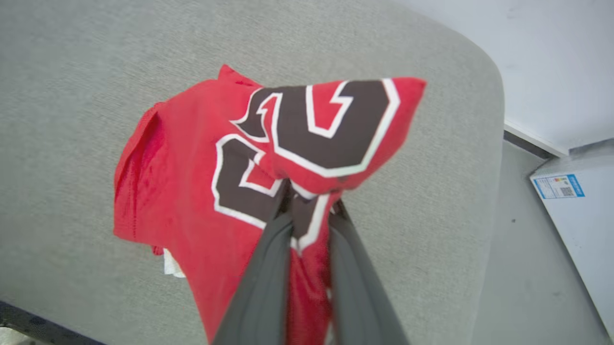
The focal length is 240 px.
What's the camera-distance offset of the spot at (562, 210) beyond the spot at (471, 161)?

around 360 millimetres

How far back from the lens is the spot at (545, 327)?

around 664 millimetres

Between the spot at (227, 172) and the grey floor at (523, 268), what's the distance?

around 937 millimetres

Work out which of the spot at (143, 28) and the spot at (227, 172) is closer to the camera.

the spot at (227, 172)

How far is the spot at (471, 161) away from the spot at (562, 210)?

around 664 millimetres

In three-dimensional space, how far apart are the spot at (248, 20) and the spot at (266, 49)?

around 42 millimetres

